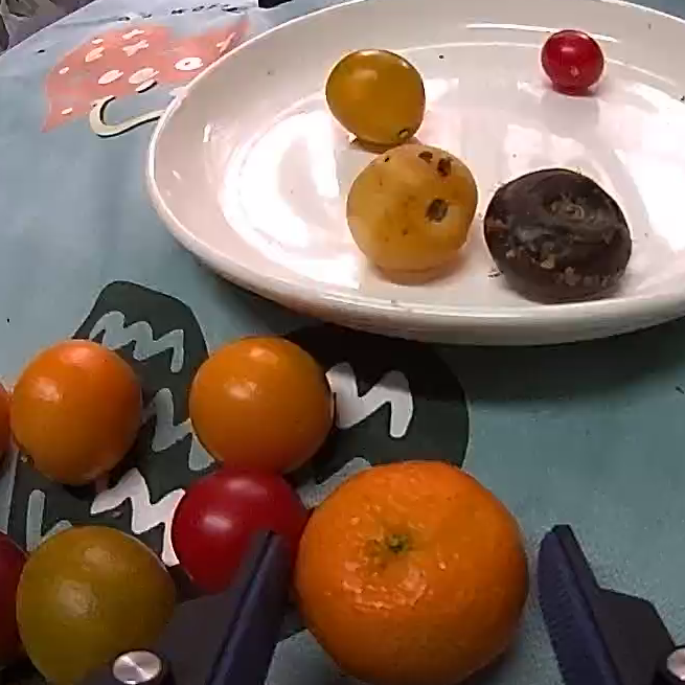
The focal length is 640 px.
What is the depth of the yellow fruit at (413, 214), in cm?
18.4
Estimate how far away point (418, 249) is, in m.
0.18
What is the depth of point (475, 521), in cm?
11.3
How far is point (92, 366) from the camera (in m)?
0.15
